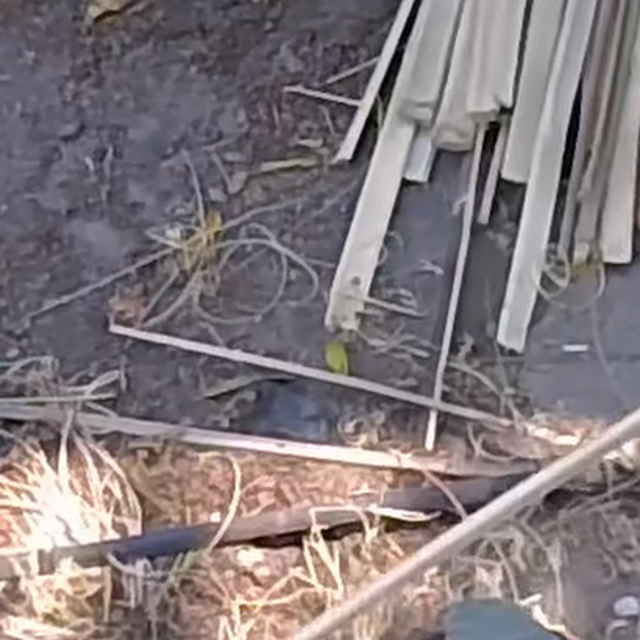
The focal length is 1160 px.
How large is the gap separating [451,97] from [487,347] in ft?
0.853

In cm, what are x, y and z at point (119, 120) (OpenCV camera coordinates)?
(-20.6, -20.5, 118.1)

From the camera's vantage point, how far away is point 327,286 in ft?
3.546

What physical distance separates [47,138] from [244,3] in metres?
0.255

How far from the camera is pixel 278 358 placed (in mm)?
1045

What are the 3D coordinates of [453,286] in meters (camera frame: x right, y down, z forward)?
(0.122, -0.032, 1.062)

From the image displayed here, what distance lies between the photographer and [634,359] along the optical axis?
102.4cm

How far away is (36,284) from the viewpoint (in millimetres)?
1093

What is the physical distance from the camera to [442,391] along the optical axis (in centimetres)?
101.3

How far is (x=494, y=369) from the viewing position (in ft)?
3.357

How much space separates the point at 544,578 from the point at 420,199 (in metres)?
0.379

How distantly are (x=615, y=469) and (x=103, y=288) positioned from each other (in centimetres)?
49.0

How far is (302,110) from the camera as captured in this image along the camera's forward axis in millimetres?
1174

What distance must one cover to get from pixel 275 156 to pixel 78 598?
466 millimetres

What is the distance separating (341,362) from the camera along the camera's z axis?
3.404ft

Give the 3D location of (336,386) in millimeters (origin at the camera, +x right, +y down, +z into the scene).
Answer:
(14, 57, 1018)

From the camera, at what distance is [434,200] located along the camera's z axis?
1114mm

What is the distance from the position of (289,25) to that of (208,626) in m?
0.638
